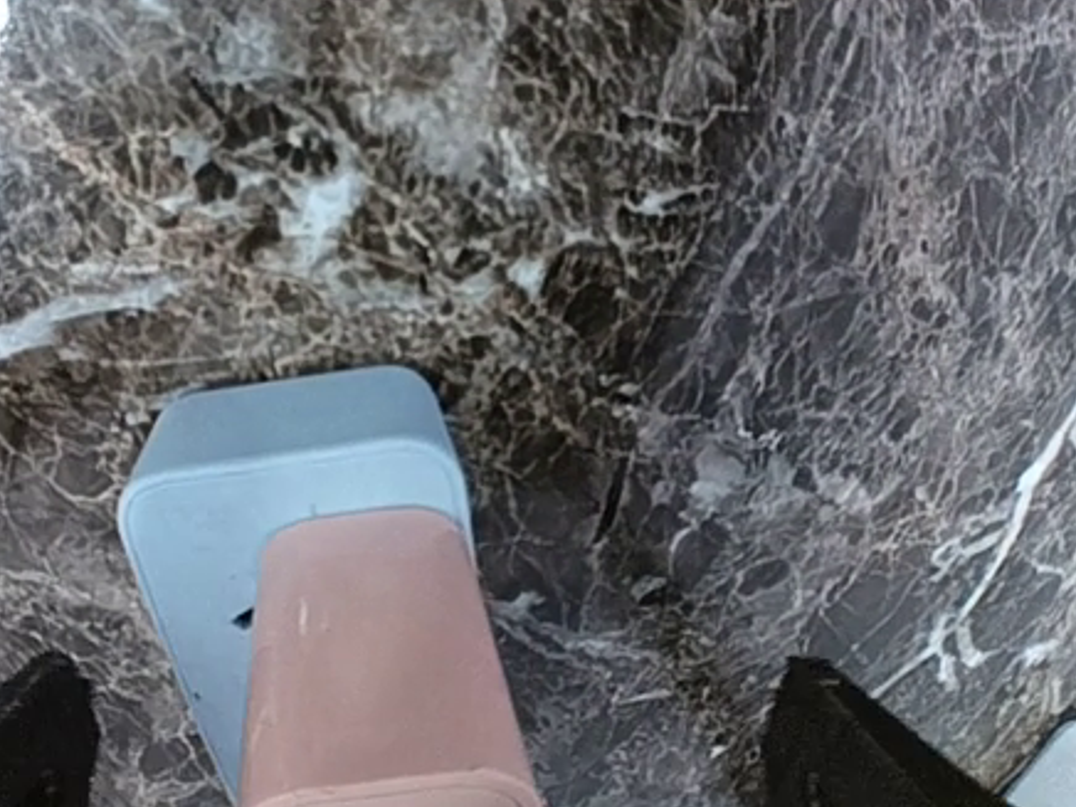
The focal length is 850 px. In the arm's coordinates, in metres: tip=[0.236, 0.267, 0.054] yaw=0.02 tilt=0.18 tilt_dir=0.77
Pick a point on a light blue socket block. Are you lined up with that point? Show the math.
Light blue socket block: at (243, 462)
Going straight down, the gripper lands at: (400, 527)
Gap right in the image: about -0.020 m
Gap up in the image: about 0.029 m
Image right, in the arm's axes = (cos(yaw), sin(yaw)) = (cos(0.02), sin(0.02)) = (1.000, 0.020)
Image up, in the arm's axes = (-sin(yaw), cos(yaw)) = (-0.020, 1.000)
Move = gap right * image right + gap up * image up = -0.020 * (1.000, 0.020) + 0.029 * (-0.020, 1.000) = (-0.021, 0.029) m
New position = tip + move = (0.236, 0.267) + (-0.021, 0.029) = (0.215, 0.296) m
Distance to move = sqrt((-0.021)^2 + 0.029^2) = 0.036 m
Lined up (within 0.02 m)? 0.036 >= 0.02, so no
